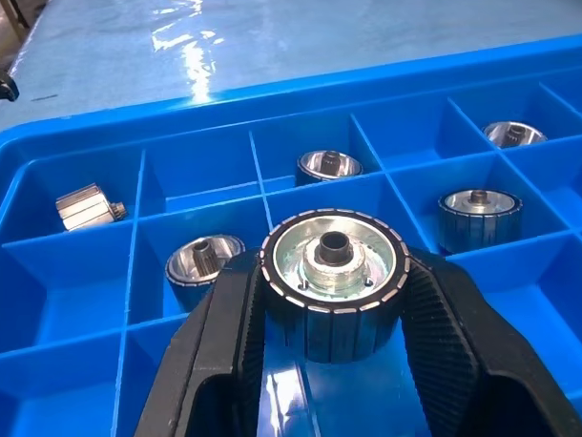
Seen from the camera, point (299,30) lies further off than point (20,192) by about 219 millimetres.
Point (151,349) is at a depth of 134 millimetres.
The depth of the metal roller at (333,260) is 84 millimetres.
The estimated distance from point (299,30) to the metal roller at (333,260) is 365 millimetres.
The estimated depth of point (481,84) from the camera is 207 millimetres.
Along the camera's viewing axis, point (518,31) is 349 millimetres out.
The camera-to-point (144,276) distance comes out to 154 millimetres.
